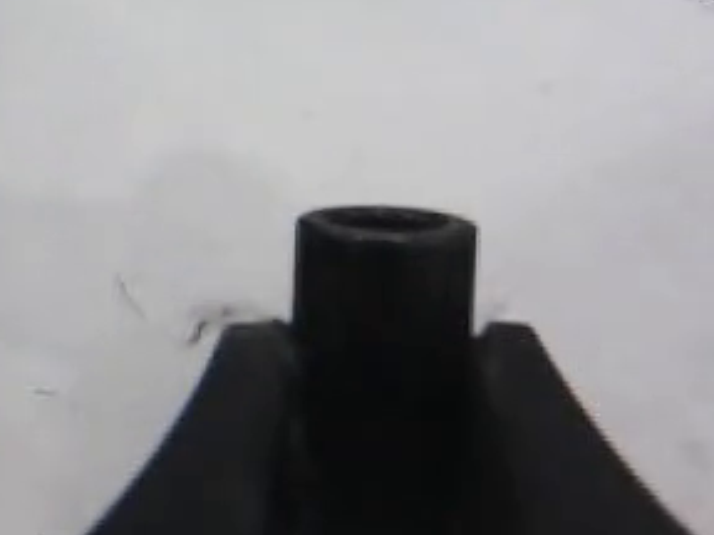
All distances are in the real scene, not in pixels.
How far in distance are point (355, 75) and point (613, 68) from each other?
11.7cm

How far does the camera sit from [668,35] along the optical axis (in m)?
0.552

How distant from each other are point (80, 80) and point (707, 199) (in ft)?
0.783

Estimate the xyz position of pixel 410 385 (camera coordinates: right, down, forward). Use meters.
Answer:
(0.005, 0.010, 0.106)

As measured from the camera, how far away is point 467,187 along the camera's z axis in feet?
1.399

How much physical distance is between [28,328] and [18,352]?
0.035 ft

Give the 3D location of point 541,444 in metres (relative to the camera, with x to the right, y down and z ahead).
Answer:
(0.014, 0.013, 0.095)

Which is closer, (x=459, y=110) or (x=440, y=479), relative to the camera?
(x=440, y=479)

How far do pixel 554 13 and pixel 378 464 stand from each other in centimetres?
48.2

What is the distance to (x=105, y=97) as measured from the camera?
1.483 ft

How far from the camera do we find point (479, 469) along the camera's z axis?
9.6cm

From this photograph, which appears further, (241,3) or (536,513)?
(241,3)

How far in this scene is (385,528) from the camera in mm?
109

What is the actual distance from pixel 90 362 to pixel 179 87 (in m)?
0.162

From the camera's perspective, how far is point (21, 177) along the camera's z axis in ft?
1.324

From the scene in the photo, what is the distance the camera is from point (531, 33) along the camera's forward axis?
540 mm

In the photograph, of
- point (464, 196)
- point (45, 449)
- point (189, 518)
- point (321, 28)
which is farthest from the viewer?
point (321, 28)

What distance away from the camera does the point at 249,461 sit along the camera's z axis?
0.299 ft

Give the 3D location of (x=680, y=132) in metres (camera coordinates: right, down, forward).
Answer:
(0.128, -0.053, 0.477)

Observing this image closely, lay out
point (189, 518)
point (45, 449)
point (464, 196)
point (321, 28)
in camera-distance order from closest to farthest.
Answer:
1. point (189, 518)
2. point (45, 449)
3. point (464, 196)
4. point (321, 28)

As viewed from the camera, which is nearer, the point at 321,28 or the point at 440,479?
the point at 440,479

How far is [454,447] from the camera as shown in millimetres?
106

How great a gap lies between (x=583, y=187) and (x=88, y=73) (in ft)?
0.640
